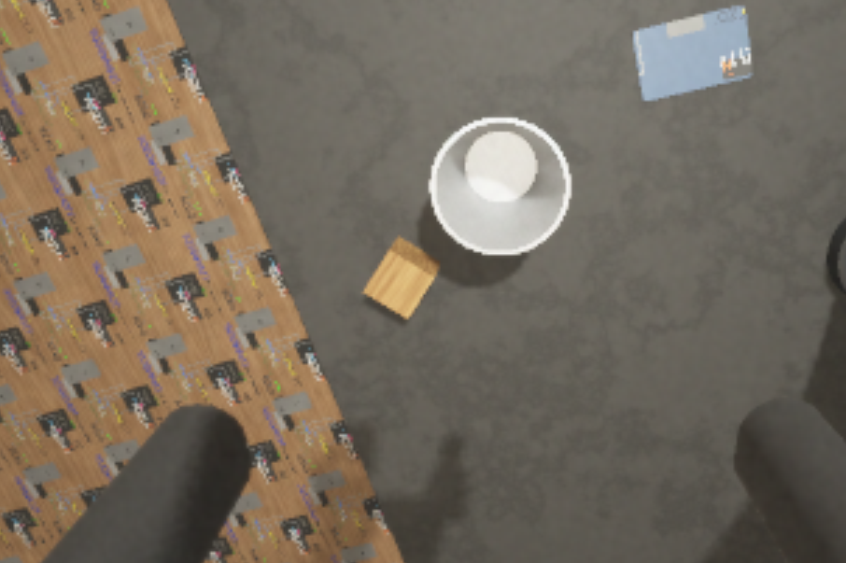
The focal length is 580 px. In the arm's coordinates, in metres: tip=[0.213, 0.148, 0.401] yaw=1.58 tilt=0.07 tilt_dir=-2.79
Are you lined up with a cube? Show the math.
Cube: at (401, 278)
Where the gripper would land: (501, 155)
Gap right in the picture ≈ -0.077 m
Gap up in the picture ≈ -0.091 m
Picture right, in the arm's axes = (cos(yaw), sin(yaw)) = (cos(1.58), sin(1.58)) = (-0.009, 1.000)
Picture up, in the arm's axes = (-sin(yaw), cos(yaw)) = (-1.000, -0.009)
Move = gap right × picture right + gap up × picture up = -0.077 × (-0.009, 1.000) + (-0.091) × (-1.000, -0.009) = (0.092, -0.076) m
New position = tip + move = (0.213, 0.148) + (0.092, -0.076) = (0.305, 0.072) m
Length of the move = √(0.092² + (-0.076)²) = 0.119 m
Lined up (within 0.02 m)? 0.119 ≥ 0.02, so no
